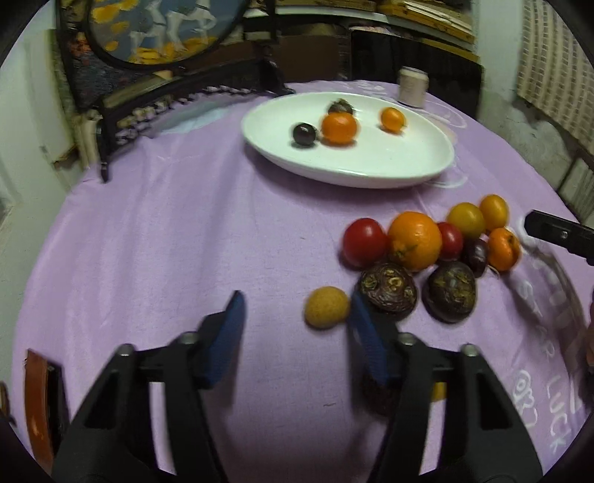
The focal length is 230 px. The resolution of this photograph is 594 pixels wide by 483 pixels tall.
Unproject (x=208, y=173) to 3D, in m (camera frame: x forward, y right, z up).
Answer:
(0.233, -0.098, 0.069)

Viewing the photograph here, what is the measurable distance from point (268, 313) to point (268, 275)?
0.027 metres

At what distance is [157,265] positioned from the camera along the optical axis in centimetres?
15.4

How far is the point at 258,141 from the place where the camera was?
0.739ft

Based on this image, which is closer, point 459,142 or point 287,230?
point 287,230

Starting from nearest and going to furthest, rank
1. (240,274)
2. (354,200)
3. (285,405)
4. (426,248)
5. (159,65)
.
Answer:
1. (285,405)
2. (426,248)
3. (240,274)
4. (354,200)
5. (159,65)

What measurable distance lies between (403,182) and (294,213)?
3.76 inches

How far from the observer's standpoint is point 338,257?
0.158m

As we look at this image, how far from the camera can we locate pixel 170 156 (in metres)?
0.275

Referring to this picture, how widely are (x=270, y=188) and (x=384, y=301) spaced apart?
0.465 feet

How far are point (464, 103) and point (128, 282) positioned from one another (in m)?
1.781

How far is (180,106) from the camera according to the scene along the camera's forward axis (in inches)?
13.34

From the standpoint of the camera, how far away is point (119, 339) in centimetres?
11.3

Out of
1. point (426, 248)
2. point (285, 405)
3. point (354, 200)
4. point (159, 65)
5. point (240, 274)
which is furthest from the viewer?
point (159, 65)

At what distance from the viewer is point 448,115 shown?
14.64 inches

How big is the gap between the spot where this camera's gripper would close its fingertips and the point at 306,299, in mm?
11

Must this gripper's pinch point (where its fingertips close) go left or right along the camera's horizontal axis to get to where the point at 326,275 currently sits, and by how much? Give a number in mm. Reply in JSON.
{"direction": "right", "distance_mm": 20}

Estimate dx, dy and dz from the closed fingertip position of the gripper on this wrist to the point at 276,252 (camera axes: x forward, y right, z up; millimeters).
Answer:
(31, -14, 23)

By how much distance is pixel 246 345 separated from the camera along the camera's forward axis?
0.389 ft

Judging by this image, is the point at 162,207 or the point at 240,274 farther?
the point at 162,207

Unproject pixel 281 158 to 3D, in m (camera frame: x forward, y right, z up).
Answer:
(0.180, -0.013, 0.064)

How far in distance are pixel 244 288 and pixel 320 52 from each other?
116.0 cm

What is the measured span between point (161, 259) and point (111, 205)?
150mm

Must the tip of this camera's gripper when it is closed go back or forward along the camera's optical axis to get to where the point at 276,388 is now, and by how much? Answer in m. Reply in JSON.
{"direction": "back", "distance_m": 0.028}

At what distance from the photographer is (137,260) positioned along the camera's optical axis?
15.7 cm

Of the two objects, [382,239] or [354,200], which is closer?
[382,239]

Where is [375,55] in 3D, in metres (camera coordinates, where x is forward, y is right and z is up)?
(1.843, 0.879, 2.008)
